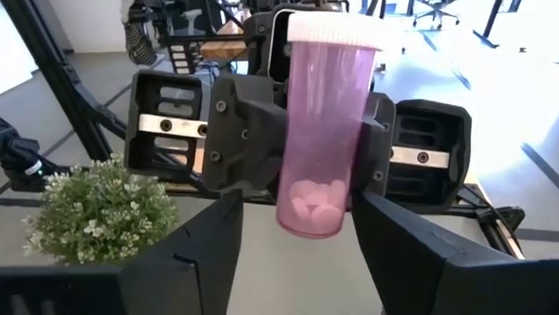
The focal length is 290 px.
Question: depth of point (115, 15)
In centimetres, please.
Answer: 353.6 centimetres

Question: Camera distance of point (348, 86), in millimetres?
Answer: 89 millimetres

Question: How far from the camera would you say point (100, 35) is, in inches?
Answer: 147.2 inches

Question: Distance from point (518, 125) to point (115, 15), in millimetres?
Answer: 4440 millimetres

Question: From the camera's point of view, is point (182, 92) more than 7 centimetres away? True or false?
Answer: true

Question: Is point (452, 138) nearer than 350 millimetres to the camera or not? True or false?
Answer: true

